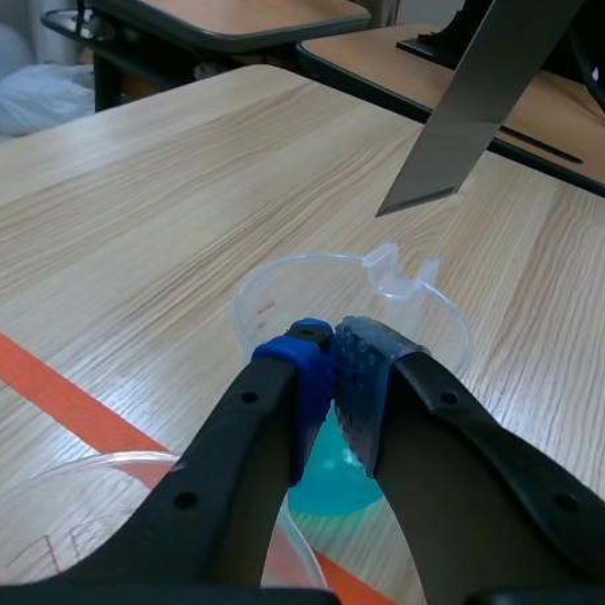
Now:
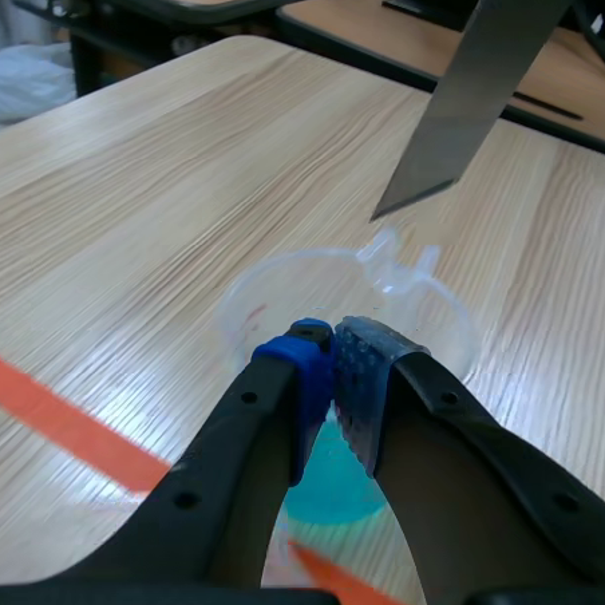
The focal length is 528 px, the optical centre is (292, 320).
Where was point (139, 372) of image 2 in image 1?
[146, 365]
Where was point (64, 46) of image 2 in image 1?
[87, 67]
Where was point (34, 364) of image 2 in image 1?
[46, 350]
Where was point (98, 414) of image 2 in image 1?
[105, 400]
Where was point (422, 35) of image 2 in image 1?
[432, 76]
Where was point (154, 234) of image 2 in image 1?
[168, 239]
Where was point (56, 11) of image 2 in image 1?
[84, 33]
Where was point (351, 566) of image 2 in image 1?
[340, 558]
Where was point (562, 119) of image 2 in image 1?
[563, 161]
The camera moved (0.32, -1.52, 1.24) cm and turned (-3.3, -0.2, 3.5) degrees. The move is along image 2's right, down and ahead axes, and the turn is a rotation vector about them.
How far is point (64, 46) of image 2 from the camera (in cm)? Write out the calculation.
In image 1: (87, 67)
Lens distortion: small
Without the rotation = (87, 67) rotated by (3.3, 0.2, -3.5) degrees = (67, 42)
Shift in y = 42 - 46 = -4 px, too small to triangulate
Depth by eye ≈ 193.6 cm
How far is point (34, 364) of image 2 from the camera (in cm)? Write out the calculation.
In image 1: (46, 350)
Lens distortion: small
Without the rotation = (46, 350) rotated by (3.3, 0.2, -3.5) degrees = (50, 334)
Shift in y = 334 - 364 = -30 px
Pixels from centre = 334 - 320 = 14 px
Depth = (focal length * move down - pixels from centre * move ahead) / shift = (528 * (-1.52) - 14 * 1.24) / (-30) = (-802.56 - 17.36) / (-30) = -819.92 / (-30) = 27.3 cm
